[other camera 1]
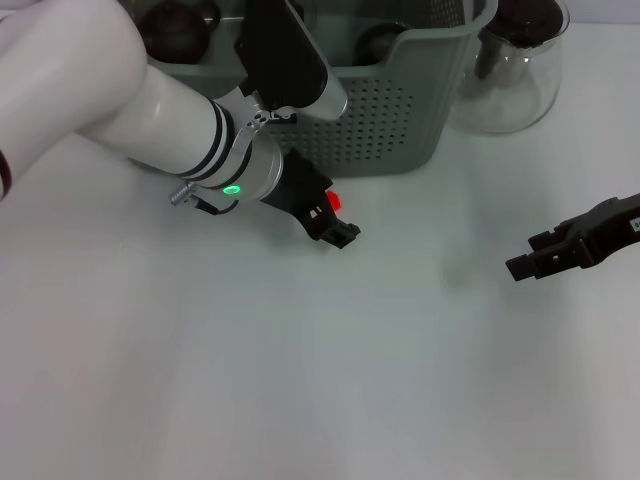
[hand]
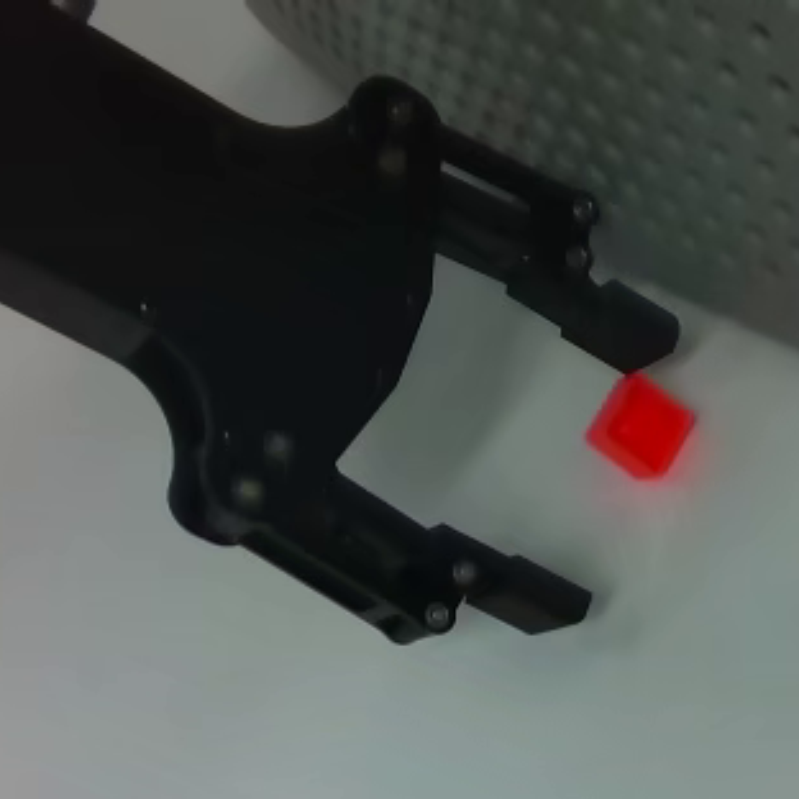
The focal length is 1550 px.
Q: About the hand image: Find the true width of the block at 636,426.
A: Approx. 19 millimetres
